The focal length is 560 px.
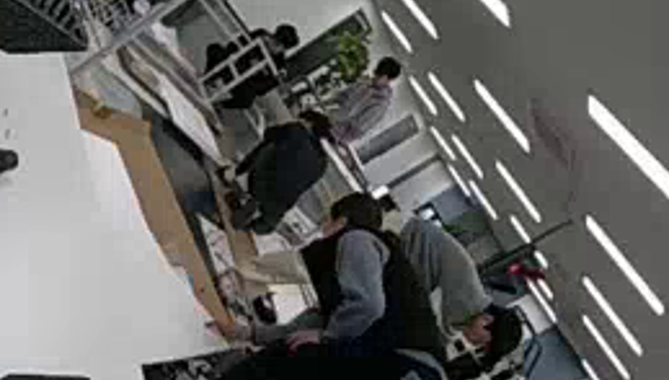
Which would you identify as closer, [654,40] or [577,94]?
[654,40]

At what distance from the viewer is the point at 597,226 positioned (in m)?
6.28

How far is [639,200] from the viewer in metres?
4.89

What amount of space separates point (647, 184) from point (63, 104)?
4739 millimetres

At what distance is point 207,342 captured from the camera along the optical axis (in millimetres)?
2318

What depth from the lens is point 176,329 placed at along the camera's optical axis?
2.13m

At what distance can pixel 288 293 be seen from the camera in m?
3.87

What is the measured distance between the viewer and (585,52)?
428.4 centimetres

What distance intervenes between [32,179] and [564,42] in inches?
179.02

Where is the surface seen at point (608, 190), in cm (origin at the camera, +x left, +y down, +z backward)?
(-255.7, 0.5, -544.7)

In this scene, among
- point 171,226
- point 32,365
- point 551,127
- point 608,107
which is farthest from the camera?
point 551,127

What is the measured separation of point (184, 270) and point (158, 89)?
5.348 ft

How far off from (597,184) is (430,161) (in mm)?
3570

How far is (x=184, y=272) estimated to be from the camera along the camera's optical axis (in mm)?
2490

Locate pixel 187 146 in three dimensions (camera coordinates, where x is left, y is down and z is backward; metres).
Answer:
(0.974, -0.288, -3.647)

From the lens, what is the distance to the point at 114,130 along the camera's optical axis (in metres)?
2.63

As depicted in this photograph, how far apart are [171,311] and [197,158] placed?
172.6cm

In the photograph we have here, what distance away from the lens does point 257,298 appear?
3.25 metres

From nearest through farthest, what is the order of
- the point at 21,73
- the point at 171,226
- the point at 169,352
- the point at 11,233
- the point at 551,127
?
1. the point at 11,233
2. the point at 21,73
3. the point at 169,352
4. the point at 171,226
5. the point at 551,127

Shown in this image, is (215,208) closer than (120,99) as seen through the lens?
No

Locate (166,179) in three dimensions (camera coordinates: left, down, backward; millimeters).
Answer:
(876, -53, -2866)

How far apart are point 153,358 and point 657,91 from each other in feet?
11.03

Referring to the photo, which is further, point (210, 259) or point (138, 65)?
point (138, 65)
